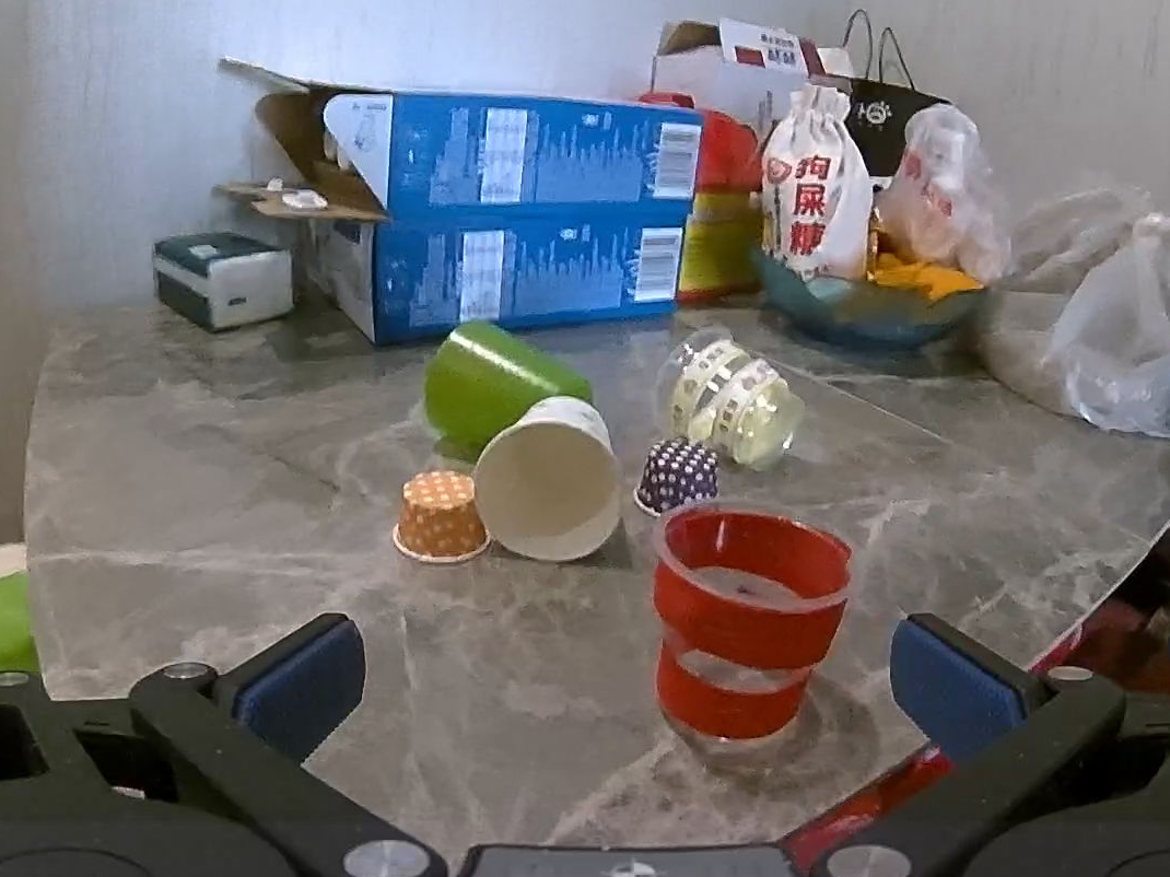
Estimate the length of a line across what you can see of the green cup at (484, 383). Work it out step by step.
Actual size ≈ 7.9 cm
Edge pixels: (425, 413), (544, 353)
Apparent size = sqrt((544 - 425)^2 + (413 - 353)^2) = 133 px
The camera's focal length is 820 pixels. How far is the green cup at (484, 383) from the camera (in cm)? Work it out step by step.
Depth = focal length * actual size / apparent size = 820 * 7.9 / 133 = 48.7 cm
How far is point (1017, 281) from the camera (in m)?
0.73
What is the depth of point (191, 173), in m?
0.70
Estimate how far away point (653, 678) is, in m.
0.32
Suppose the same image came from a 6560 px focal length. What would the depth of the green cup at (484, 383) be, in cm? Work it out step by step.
Depth = focal length * actual size / apparent size = 6560 * 7.9 / 133 = 389.7 cm
